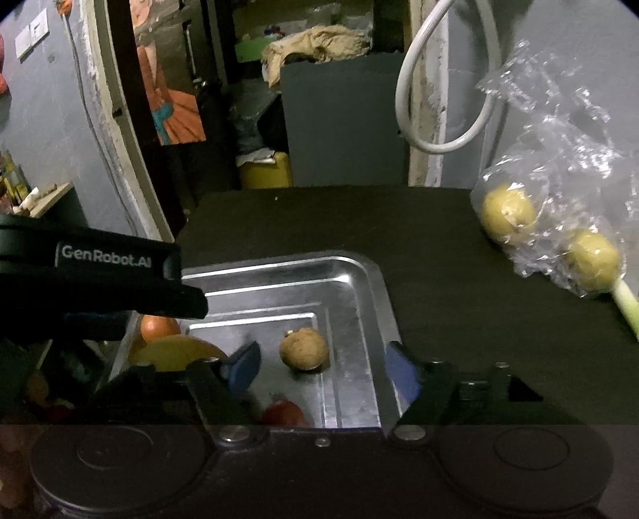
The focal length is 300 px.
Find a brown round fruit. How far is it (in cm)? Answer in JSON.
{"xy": [303, 348], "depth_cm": 17.7}
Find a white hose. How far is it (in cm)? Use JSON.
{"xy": [443, 92], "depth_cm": 46.9}
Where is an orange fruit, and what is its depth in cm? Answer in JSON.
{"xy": [157, 327], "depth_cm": 18.0}
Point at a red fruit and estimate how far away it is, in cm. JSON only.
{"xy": [284, 413], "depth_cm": 14.7}
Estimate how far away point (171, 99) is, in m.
1.189
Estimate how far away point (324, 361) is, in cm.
19.1
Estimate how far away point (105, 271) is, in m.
0.084
